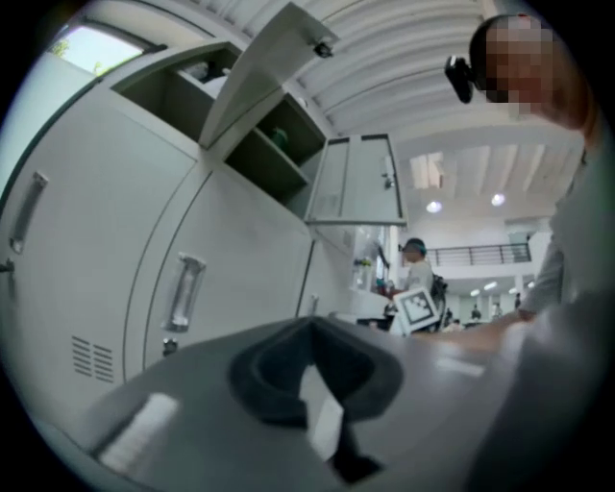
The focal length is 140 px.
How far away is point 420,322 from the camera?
0.18 meters

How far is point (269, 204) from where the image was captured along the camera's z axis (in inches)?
11.81

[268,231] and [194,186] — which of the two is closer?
[194,186]

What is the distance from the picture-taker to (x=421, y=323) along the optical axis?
0.593 ft

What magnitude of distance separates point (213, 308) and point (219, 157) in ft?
0.87

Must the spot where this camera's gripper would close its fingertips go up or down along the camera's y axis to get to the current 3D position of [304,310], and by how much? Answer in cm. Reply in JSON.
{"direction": "down", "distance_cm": 11.3}

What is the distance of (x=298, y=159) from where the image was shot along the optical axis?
638 millimetres

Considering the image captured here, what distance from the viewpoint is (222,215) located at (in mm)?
220

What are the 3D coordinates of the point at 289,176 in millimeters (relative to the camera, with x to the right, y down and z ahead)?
(-67, -255, 488)

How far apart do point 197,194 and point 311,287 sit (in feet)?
1.10

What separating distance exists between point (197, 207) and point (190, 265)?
0.298 feet

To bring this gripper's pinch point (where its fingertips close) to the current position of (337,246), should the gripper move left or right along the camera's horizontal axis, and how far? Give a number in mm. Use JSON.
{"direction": "right", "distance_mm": 99}

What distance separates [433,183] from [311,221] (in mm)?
5898

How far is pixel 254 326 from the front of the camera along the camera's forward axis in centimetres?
24.6

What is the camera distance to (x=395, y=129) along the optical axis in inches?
44.85

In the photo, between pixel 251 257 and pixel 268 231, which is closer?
pixel 251 257

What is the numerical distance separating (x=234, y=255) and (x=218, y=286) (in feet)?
0.20

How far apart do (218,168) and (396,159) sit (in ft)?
1.57

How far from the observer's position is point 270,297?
0.28m

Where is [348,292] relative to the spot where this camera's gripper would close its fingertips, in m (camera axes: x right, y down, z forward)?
(0.155, 0.133, 0.453)

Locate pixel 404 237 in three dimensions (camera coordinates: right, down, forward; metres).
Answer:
(4.397, -0.425, 5.938)

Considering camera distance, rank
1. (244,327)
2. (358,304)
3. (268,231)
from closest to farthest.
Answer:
1. (244,327)
2. (268,231)
3. (358,304)

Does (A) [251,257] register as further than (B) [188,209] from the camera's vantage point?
Yes

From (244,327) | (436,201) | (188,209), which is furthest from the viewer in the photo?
(436,201)

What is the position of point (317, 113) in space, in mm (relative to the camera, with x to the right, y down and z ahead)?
(90, -1309, 1119)

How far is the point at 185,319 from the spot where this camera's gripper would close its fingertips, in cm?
19.5

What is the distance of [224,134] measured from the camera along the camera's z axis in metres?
0.22
